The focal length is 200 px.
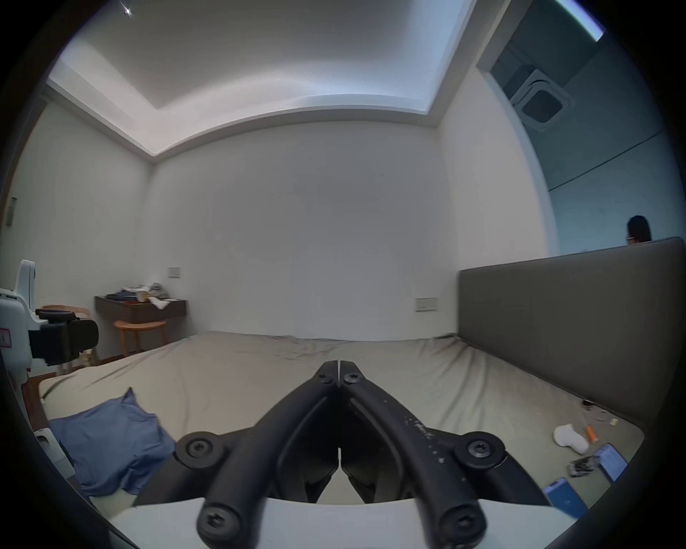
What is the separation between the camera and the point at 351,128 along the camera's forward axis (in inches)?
58.10

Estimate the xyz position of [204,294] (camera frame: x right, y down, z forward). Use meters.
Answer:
(-1.170, 0.166, 1.457)

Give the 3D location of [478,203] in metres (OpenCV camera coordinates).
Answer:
(0.883, -0.466, 1.083)

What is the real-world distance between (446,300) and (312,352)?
3.334ft

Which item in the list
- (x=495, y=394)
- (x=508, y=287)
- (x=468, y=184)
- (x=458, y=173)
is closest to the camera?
(x=495, y=394)

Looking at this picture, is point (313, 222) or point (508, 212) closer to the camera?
point (508, 212)

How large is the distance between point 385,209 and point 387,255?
1.122 feet

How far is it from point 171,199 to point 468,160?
2.689 metres

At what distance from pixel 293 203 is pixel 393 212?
2.465ft

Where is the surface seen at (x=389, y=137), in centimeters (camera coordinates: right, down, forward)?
(39.6, -118.9, 146.3)

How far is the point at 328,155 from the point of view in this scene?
1468 millimetres

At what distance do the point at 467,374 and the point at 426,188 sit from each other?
133.4 centimetres

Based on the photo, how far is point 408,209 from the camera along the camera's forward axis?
1428 mm

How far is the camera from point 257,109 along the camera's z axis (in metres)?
1.402

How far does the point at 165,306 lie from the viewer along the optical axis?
3.886 ft

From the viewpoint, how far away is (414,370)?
844mm

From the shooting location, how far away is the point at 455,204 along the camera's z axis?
1393 millimetres

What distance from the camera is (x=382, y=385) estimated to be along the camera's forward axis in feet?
2.404

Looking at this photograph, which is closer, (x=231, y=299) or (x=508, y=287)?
(x=508, y=287)

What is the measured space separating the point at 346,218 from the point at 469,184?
92.9 cm

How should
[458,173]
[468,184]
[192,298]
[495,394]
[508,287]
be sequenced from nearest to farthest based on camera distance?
1. [495,394]
2. [508,287]
3. [468,184]
4. [458,173]
5. [192,298]

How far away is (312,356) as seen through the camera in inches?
42.13

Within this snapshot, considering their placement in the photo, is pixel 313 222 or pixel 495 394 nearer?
pixel 495 394
